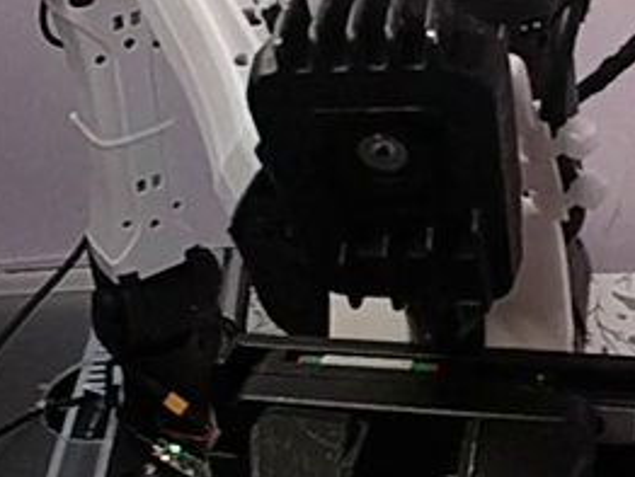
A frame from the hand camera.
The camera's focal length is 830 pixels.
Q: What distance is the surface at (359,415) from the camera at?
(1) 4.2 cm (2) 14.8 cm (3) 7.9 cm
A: 2
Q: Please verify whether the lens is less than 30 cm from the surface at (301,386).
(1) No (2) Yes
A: 2
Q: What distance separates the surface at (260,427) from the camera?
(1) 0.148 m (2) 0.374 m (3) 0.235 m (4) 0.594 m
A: 1
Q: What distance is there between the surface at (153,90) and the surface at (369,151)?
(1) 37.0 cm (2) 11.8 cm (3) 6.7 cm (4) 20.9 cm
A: 1
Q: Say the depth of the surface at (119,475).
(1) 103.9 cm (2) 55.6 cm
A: 2
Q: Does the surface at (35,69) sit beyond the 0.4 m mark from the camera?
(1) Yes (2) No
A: 1
